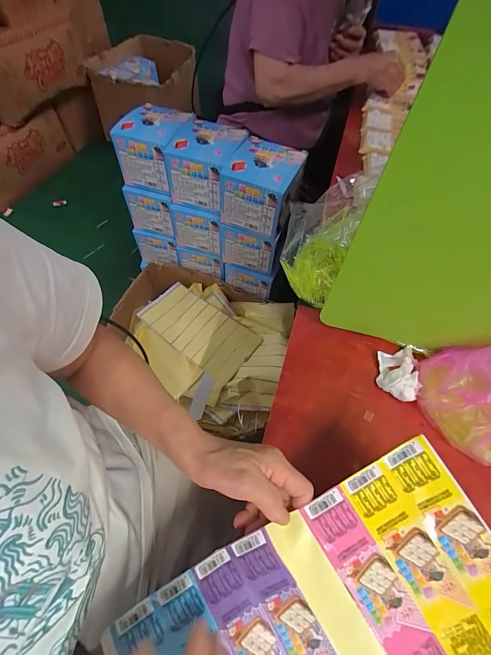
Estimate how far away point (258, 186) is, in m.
0.676
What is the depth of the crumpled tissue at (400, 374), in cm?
40.5
